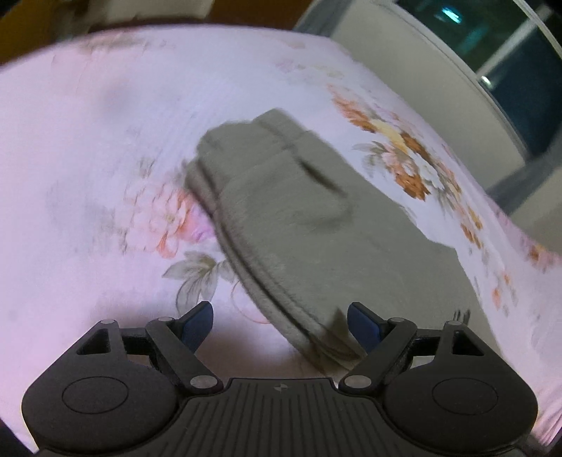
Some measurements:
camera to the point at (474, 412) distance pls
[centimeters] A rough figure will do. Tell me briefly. The range from the camera to the point at (474, 412) is 4 centimeters.
